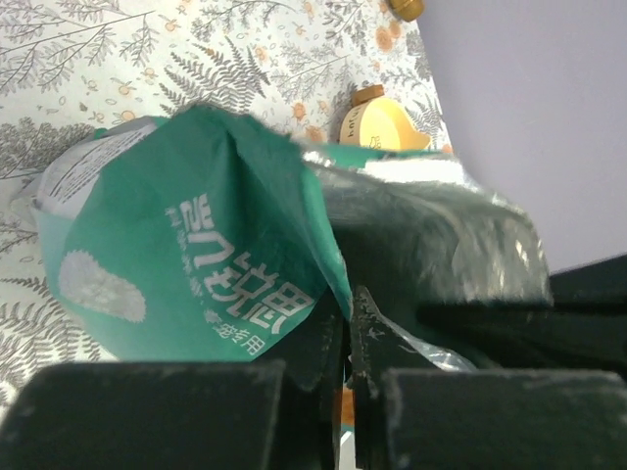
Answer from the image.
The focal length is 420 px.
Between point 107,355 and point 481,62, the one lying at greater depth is point 481,62.
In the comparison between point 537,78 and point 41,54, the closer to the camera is point 41,54.
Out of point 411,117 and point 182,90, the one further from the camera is point 411,117.
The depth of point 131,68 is 42 centimeters.
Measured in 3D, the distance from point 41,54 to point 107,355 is 26 centimeters.
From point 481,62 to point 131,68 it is 57 centimeters.
